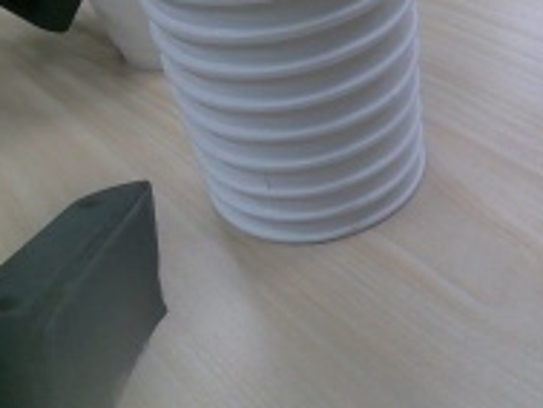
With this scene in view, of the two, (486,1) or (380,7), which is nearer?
(380,7)

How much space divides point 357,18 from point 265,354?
0.339 feet

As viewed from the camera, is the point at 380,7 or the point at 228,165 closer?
the point at 380,7

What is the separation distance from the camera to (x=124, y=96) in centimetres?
31.7

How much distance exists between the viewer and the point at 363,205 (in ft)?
0.700

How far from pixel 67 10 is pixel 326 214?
0.161m

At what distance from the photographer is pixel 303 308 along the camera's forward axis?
0.203m

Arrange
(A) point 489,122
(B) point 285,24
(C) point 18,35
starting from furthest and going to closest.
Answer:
(C) point 18,35, (A) point 489,122, (B) point 285,24

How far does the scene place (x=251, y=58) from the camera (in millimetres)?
172

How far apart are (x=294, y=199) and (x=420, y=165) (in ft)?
0.181

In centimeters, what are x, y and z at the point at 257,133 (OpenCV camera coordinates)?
(-0.4, -2.1, 18.9)

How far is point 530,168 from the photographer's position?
0.742 ft

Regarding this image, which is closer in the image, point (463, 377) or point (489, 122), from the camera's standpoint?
point (463, 377)

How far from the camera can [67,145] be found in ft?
0.973

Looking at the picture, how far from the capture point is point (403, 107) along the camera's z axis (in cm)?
20.2

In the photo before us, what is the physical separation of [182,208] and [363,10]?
0.115 meters

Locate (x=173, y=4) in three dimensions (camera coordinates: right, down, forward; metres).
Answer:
(-0.026, -0.054, 0.171)

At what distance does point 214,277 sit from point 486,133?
0.399 ft

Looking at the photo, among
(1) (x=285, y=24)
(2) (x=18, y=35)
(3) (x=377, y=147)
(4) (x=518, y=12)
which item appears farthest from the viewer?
(2) (x=18, y=35)

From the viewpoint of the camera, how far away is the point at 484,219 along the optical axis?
213mm

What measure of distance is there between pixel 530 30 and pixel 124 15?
19.7cm

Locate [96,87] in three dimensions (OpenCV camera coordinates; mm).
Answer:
(-88, -60, 328)

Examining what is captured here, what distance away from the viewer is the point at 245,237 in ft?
0.757
